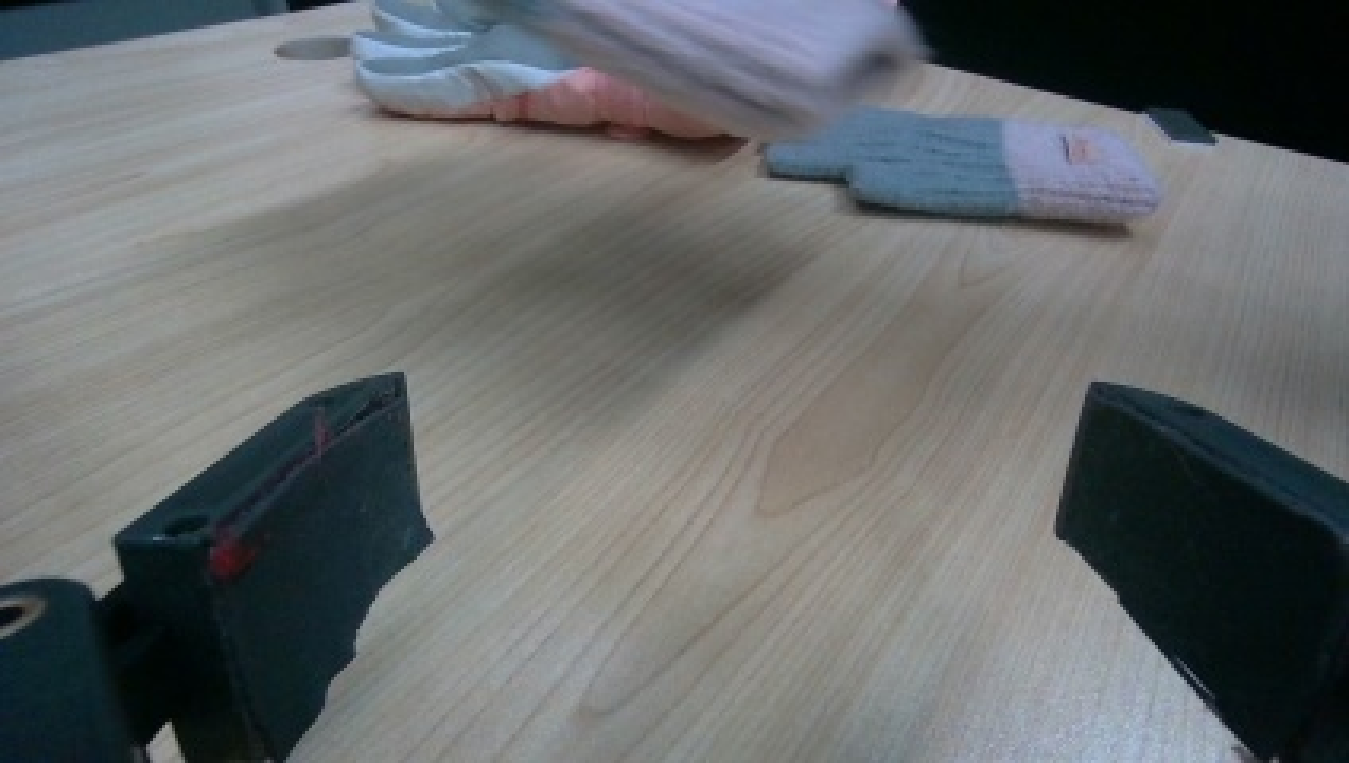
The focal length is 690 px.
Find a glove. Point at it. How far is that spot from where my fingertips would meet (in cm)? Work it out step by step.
Where the fingertips would meet: pixel (733, 427), depth ~ 11.4 cm
Glove: pixel (940, 166), depth ~ 28.5 cm
Forward = object depth - fingertip depth = 28.5 - 11.4 = 17.1 cm
Right of the fingertips ~ 10.0 cm
Down from the fingertips ~ -9.7 cm
Straight-line distance = sqrt(forward**2 + right**2 + down**2) = sqrt(17.1**2 + 10.0**2 + (-9.7)**2) = 22.1 cm
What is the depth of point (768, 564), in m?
0.149
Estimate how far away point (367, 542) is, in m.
0.079
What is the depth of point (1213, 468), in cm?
6.8
